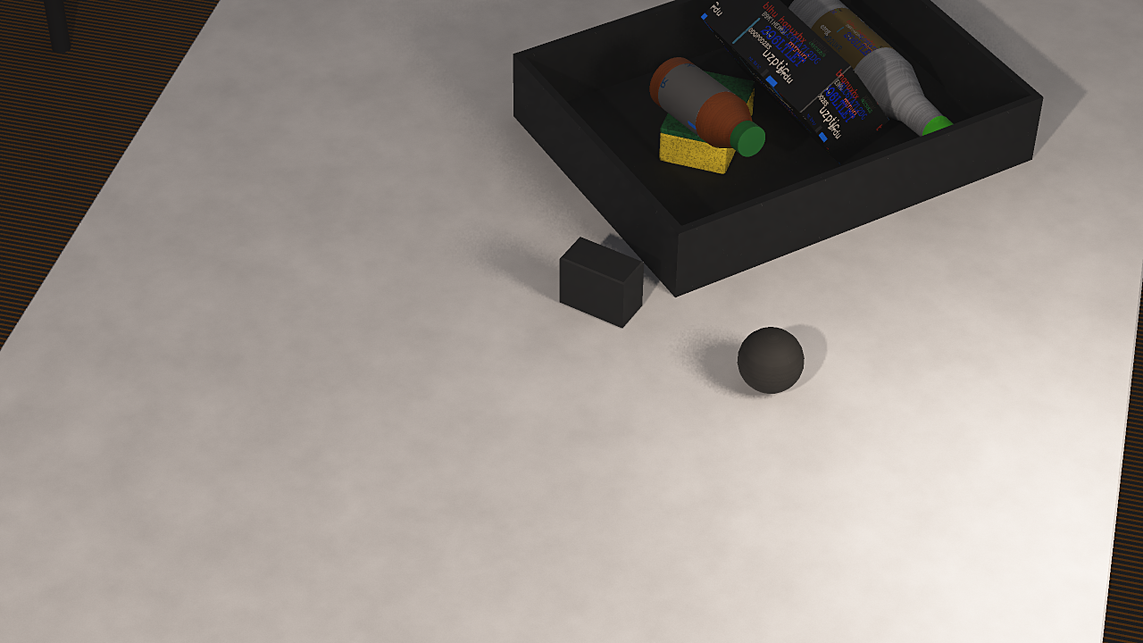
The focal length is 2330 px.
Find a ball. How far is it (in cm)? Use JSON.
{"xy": [771, 360], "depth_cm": 195.5}
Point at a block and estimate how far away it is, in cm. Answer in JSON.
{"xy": [601, 282], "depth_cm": 202.9}
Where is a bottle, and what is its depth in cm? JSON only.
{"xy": [872, 63], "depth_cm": 224.0}
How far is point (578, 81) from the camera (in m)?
2.276
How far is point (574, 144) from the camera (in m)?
2.164
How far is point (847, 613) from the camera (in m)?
1.817
